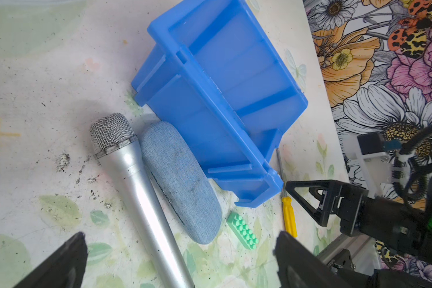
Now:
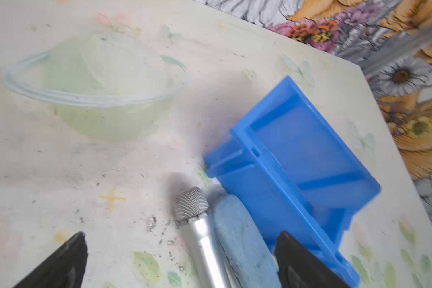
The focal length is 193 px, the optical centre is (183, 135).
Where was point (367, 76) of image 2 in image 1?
[307, 9]
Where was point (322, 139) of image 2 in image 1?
[260, 56]
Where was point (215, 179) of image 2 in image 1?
[146, 106]
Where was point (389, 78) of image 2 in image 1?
[324, 11]
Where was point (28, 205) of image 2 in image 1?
out of view
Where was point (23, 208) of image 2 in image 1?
out of view
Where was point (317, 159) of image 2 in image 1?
[255, 80]
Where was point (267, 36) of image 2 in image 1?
out of view
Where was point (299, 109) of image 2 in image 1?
[238, 17]
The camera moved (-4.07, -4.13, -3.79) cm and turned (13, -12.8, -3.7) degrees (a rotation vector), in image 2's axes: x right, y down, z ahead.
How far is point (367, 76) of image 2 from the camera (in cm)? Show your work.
Same point in image 1: (307, 9)
Lens distortion: small, but non-square pixels can throw off triangulation
Depth by eye: about 72.1 cm
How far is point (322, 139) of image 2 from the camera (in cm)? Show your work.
Same point in image 1: (260, 56)
Lens distortion: small, but non-square pixels can throw off triangulation
Depth by eye: about 30.0 cm
